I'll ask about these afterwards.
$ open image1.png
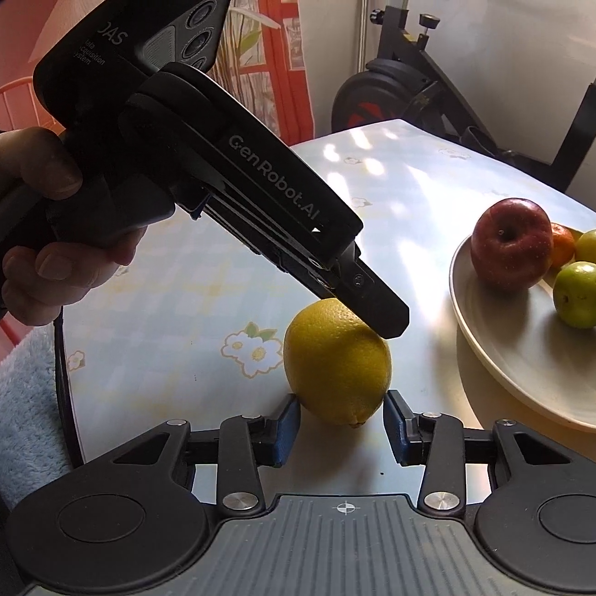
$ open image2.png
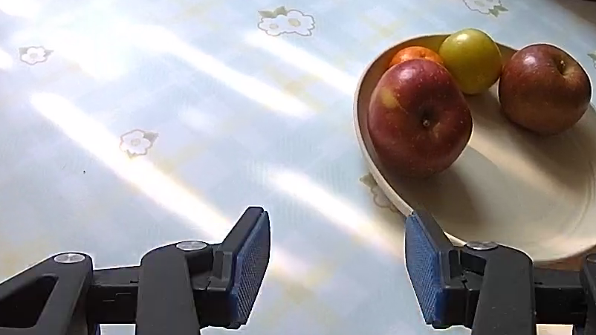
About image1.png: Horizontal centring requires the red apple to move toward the left.
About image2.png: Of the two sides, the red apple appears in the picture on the right.
